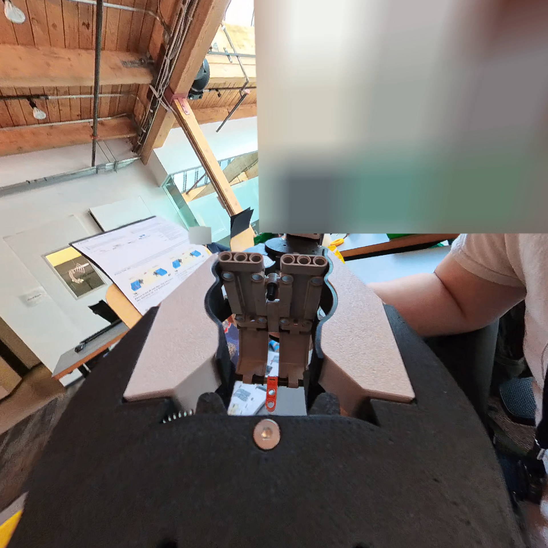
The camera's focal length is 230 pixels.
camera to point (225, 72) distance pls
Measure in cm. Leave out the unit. 369.9
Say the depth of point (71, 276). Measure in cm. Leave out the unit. 373.6
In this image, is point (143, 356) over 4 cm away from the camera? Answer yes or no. yes
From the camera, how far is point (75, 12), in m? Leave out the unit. 2.187
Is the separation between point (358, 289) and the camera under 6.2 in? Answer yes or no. yes
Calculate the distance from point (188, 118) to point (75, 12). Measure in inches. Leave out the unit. 50.1
